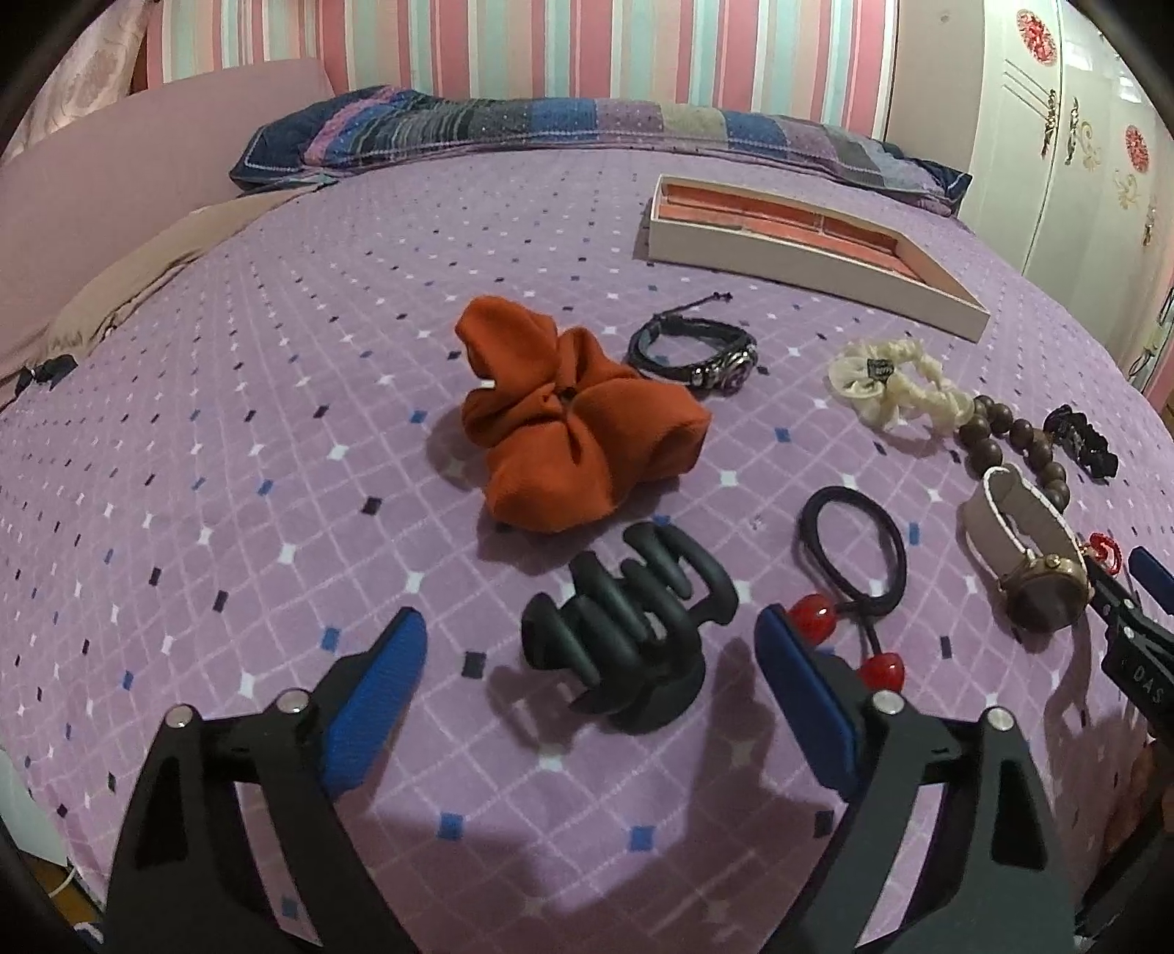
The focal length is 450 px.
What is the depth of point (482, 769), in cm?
10.3
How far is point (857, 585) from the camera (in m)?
0.134
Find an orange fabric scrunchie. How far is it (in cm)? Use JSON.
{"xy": [580, 434], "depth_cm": 13.3}
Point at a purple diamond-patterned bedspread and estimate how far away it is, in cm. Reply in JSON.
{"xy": [221, 456], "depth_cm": 16.9}
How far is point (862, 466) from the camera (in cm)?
17.3
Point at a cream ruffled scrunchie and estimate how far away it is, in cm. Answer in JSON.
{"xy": [896, 382], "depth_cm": 17.8}
